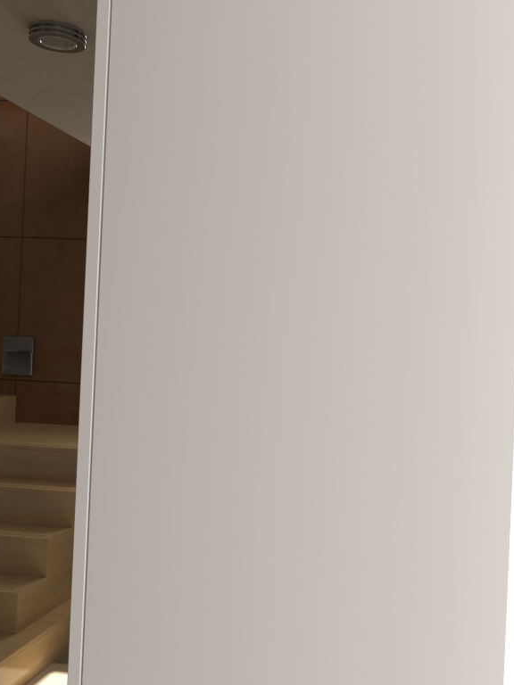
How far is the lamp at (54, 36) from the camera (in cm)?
256.2
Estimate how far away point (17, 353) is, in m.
5.360
